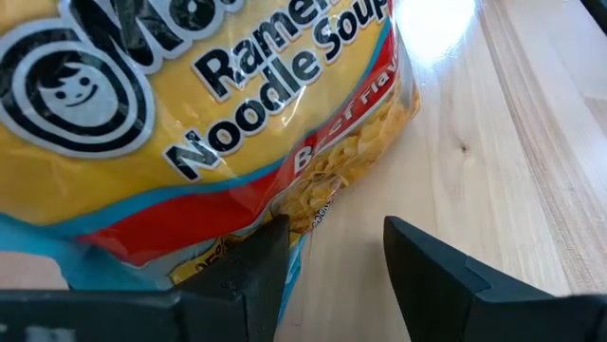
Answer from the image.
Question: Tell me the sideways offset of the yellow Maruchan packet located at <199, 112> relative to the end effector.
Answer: 3.3 centimeters left

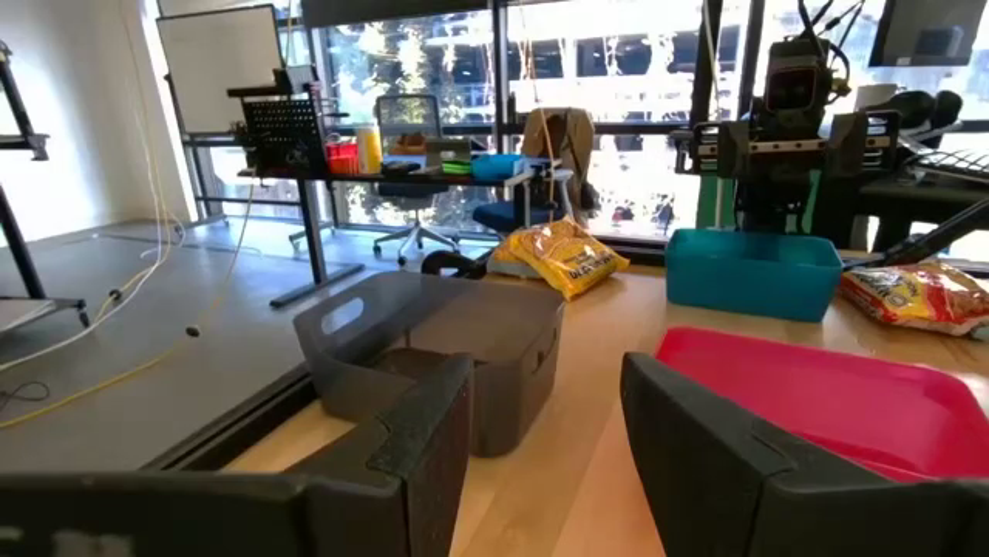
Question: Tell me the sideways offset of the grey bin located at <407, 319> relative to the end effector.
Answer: 10.8 centimeters left

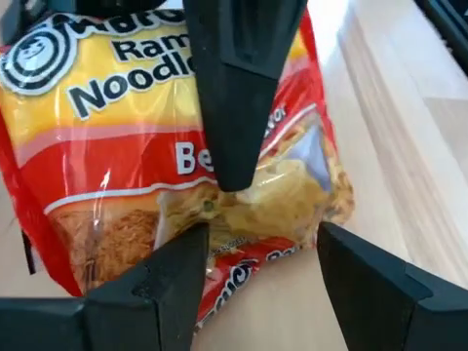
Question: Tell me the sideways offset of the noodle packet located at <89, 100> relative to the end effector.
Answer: 5.0 centimeters left

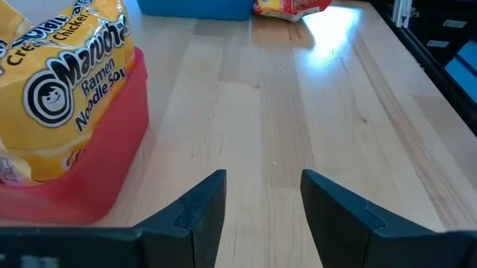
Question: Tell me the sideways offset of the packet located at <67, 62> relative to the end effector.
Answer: 9.2 centimeters left

